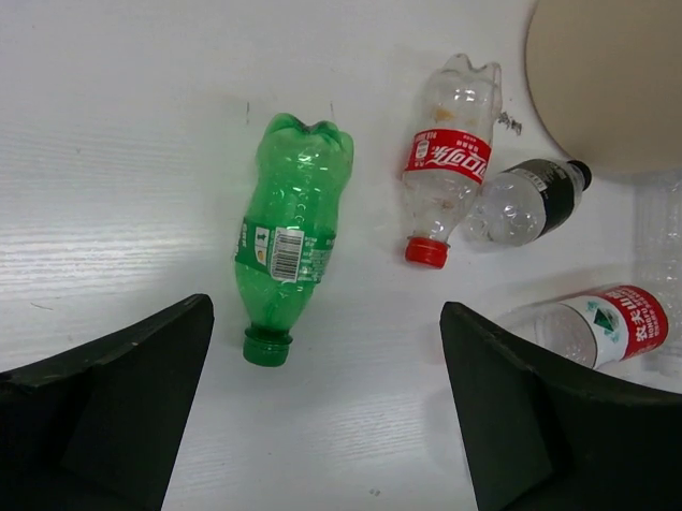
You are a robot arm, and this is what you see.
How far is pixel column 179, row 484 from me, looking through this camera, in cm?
27.2

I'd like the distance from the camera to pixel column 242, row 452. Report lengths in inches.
11.3

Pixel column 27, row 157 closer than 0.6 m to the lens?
yep

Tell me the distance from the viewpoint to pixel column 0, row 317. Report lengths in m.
0.241

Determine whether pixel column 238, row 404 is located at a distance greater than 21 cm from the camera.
yep

